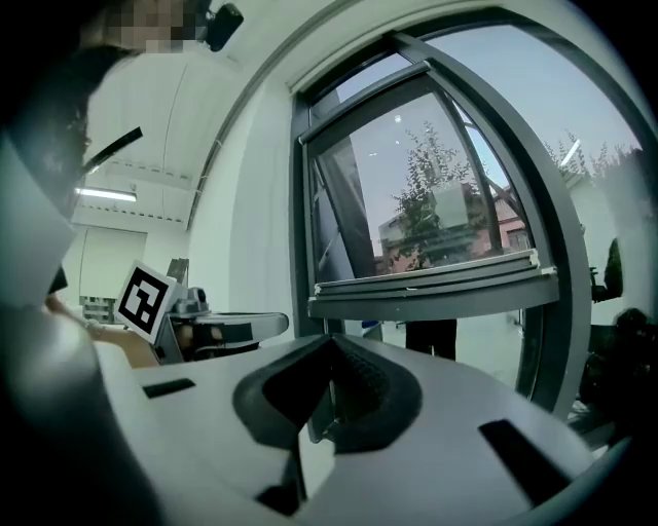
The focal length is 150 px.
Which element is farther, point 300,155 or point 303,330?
point 300,155

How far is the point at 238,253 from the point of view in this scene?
446mm

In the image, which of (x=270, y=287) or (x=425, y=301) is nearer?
(x=425, y=301)

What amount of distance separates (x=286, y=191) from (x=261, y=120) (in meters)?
0.419

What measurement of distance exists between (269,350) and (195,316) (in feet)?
0.380

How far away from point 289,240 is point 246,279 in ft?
0.782

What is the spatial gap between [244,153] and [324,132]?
1.295ft

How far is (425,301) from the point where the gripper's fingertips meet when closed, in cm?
34.7

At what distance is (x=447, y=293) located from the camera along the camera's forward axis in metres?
0.313

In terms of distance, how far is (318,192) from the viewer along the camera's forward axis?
0.714 metres

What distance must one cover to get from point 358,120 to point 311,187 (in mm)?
379

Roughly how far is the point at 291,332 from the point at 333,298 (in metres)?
0.209

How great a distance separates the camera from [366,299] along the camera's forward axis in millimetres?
450

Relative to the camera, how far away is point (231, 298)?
0.405m

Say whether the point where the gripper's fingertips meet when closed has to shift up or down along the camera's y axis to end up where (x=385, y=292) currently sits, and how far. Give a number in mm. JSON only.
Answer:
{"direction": "down", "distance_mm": 39}

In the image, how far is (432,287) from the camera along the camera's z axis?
338mm

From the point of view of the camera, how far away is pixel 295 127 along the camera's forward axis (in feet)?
2.487

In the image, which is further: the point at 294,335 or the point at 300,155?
the point at 300,155

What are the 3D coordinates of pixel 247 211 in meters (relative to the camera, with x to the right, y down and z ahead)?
(-0.285, -0.170, 0.493)

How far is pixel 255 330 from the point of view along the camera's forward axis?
0.152 meters

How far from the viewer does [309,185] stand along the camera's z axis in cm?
65.4

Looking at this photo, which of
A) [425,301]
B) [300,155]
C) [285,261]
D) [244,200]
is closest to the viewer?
[425,301]

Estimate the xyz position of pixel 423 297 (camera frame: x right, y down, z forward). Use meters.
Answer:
(0.236, 0.095, 0.350)

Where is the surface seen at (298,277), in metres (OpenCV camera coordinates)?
(-0.116, 0.070, 0.585)

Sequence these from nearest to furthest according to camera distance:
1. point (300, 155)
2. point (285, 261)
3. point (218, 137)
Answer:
point (285, 261) → point (300, 155) → point (218, 137)

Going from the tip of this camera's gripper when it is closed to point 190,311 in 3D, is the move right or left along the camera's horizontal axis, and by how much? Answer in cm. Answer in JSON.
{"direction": "left", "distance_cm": 14.3}

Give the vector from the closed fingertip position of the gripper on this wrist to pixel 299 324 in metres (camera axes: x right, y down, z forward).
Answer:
(-0.103, 0.188, 0.443)
